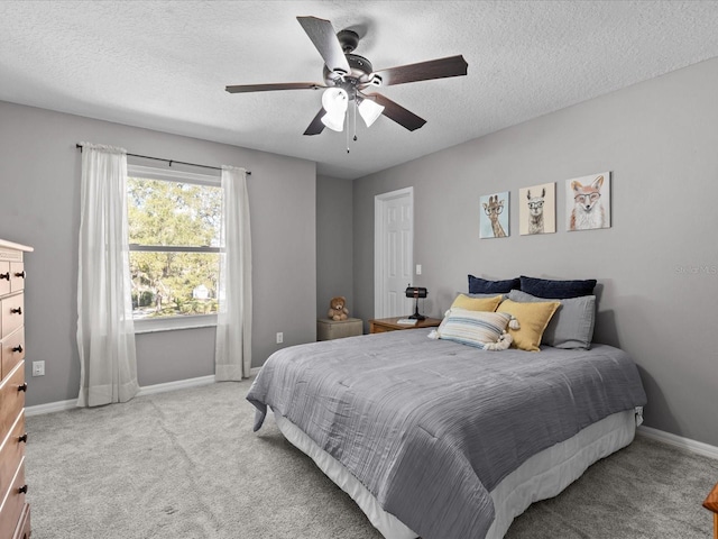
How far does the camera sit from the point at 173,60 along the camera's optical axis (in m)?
2.46

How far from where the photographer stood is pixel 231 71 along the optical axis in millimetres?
2586

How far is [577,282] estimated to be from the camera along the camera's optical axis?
2938mm

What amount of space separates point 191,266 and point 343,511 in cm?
296

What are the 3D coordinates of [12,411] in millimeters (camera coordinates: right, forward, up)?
(-1281, 1424, -525)

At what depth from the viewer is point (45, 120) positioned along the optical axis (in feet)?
10.5

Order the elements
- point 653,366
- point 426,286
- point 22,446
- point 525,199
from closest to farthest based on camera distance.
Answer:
point 22,446, point 653,366, point 525,199, point 426,286

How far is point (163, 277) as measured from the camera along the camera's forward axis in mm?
3865

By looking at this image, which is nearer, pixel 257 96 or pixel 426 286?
pixel 257 96

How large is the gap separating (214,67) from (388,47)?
1.16 metres

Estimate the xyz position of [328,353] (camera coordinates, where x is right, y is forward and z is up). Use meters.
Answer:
(-0.20, 2.47, -0.54)

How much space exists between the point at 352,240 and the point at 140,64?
3660 mm

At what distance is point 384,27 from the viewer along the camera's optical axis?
6.97 feet

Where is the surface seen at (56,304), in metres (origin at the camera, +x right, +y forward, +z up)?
(-2.55, 3.25, -0.30)

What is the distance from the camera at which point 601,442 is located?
7.55 feet

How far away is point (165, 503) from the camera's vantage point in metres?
1.95

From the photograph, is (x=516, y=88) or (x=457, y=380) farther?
(x=516, y=88)

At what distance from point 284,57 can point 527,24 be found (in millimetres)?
1428

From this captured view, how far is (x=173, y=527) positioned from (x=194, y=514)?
0.35 ft

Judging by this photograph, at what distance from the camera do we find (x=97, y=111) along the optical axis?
10.7ft

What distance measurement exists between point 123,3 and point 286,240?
9.18 feet

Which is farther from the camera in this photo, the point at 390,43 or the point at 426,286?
the point at 426,286

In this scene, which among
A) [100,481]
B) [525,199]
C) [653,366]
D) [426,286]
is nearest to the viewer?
[100,481]
